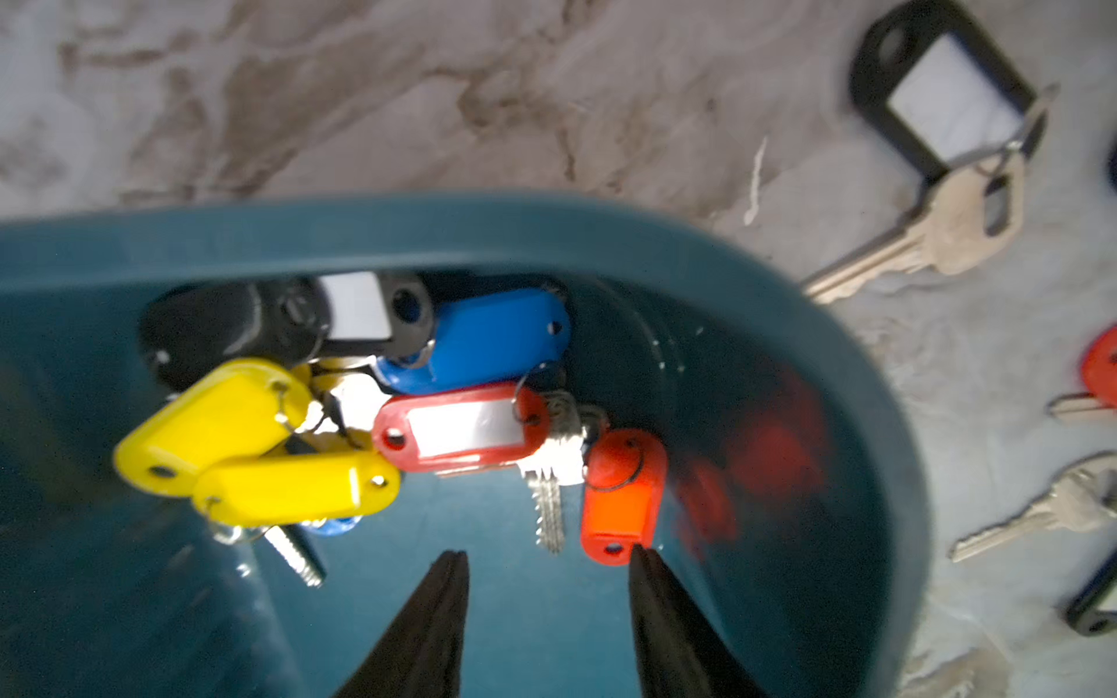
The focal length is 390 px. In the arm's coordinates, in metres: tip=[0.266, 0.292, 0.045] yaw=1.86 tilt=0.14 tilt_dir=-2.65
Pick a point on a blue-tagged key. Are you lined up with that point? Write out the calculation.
Blue-tagged key: pixel (502, 333)
Where the gripper would land: (555, 499)
Error right in the image: about -0.013 m
Error up in the image: about 0.051 m
Image right, in the arm's axes = (cos(yaw), sin(yaw)) = (cos(1.86), sin(1.86)) = (-0.285, 0.958)
Image up, in the arm's axes = (-sin(yaw), cos(yaw)) = (-0.958, -0.285)
Move = error right * image right + error up * image up = -0.013 * (-0.285, 0.958) + 0.051 * (-0.958, -0.285) = (-0.045, -0.027) m
Target = tip + move = (0.266, 0.292) + (-0.045, -0.027) = (0.221, 0.265) m
Distance to move = sqrt((-0.045)^2 + (-0.027)^2) = 0.052 m
Lined up (within 0.02 m)? 0.052 >= 0.02, so no
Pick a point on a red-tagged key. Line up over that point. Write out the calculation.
Red-tagged key: pixel (486, 425)
Where the gripper would land: (555, 499)
Error right in the image: about -0.018 m
Error up in the image: about 0.026 m
Image right, in the arm's axes = (cos(yaw), sin(yaw)) = (cos(1.86), sin(1.86)) = (-0.285, 0.958)
Image up, in the arm's axes = (-sin(yaw), cos(yaw)) = (-0.958, -0.285)
Move = error right * image right + error up * image up = -0.018 * (-0.285, 0.958) + 0.026 * (-0.958, -0.285) = (-0.020, -0.025) m
Target = tip + move = (0.266, 0.292) + (-0.020, -0.025) = (0.246, 0.267) m
Distance to move = sqrt((-0.020)^2 + (-0.025)^2) = 0.032 m
Lined up before the move (within 0.02 m)? 0.032 >= 0.02, so no
